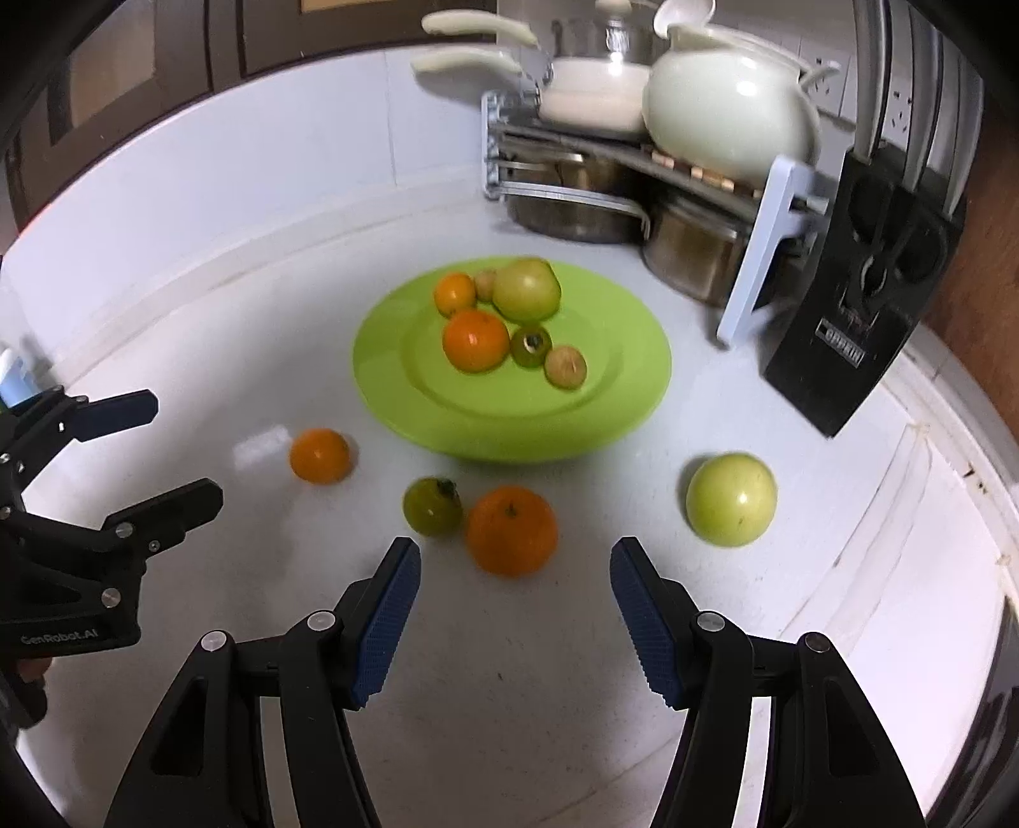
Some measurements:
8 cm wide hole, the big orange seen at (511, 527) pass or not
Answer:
Yes.
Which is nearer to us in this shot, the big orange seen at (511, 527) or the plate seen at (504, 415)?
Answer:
The big orange.
